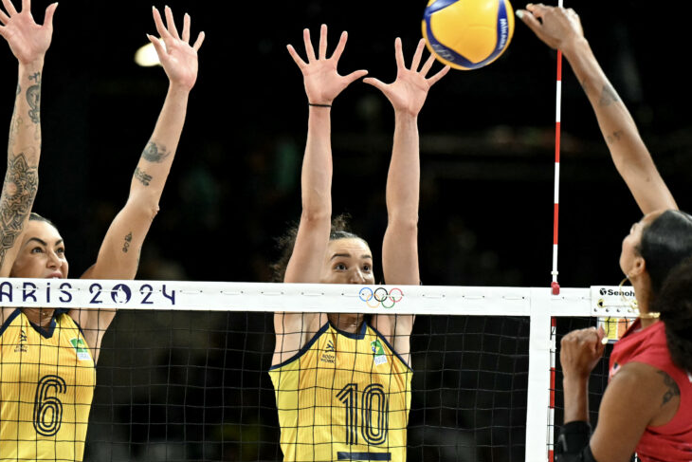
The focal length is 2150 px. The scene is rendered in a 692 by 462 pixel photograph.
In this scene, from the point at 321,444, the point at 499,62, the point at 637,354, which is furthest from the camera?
the point at 499,62

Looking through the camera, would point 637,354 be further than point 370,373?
No

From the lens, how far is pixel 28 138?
9597 mm

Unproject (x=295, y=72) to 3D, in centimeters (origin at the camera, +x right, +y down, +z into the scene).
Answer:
(-60, -186, 2526)

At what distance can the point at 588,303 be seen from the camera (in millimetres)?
9741

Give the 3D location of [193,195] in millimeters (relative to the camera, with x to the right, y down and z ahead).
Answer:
(-1801, -415, 25442)

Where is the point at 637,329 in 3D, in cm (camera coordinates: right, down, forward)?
(103, 35, 760)

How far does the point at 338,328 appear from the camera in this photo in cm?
1028

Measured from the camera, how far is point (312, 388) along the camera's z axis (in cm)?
986

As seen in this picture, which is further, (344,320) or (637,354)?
(344,320)

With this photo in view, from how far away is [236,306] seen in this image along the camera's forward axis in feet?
30.9

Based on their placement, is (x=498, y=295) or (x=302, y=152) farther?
(x=302, y=152)

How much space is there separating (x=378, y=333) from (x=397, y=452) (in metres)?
0.75

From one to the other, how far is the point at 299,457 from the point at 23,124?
1.93m

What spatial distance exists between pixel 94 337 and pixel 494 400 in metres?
12.1

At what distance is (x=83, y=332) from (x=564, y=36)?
2.75m

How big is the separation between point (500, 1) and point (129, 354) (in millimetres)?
13972

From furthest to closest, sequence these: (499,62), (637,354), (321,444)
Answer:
(499,62), (321,444), (637,354)

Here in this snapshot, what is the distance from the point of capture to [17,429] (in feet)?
30.3

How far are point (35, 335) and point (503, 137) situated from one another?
19199 millimetres

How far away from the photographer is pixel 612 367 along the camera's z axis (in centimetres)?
745

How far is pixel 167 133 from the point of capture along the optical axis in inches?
397

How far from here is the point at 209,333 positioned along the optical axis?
2345cm
